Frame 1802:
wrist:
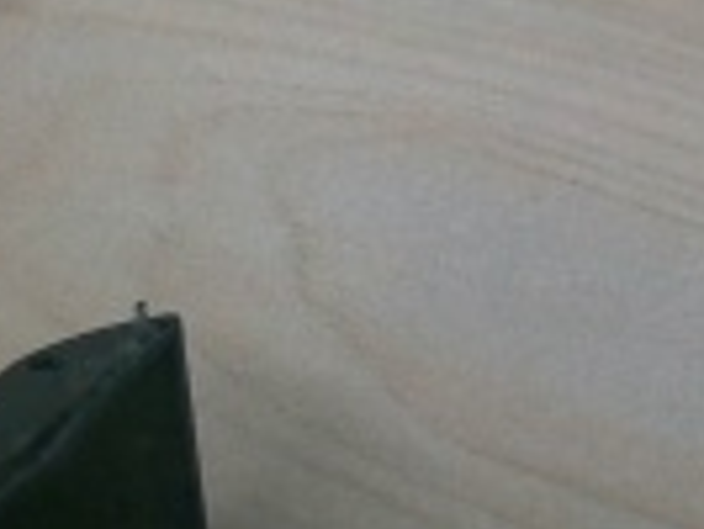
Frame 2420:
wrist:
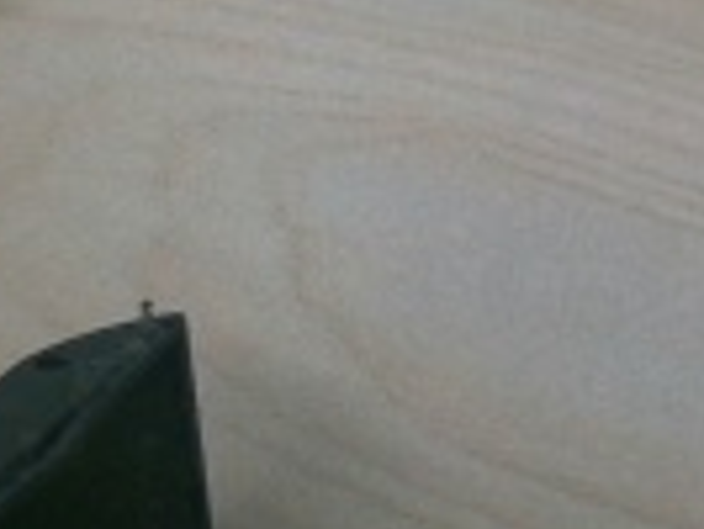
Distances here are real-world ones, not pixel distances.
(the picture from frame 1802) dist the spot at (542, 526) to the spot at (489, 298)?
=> 2.3 cm
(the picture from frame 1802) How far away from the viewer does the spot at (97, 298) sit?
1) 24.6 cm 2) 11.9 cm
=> 2
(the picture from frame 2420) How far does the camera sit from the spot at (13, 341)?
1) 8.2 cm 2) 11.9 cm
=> 2
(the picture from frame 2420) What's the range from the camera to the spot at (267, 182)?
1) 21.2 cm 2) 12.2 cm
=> 2
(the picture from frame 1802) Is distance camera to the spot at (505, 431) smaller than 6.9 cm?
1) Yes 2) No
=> 2
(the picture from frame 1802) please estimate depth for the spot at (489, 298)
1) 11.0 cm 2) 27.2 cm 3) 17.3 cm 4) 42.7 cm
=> 1
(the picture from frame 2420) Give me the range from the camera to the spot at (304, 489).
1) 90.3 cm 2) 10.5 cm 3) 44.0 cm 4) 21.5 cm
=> 2
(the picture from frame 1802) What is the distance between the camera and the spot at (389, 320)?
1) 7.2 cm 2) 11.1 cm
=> 2
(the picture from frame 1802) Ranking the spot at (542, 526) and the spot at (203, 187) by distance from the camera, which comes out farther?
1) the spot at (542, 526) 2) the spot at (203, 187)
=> 2
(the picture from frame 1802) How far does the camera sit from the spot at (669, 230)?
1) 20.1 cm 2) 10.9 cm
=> 2
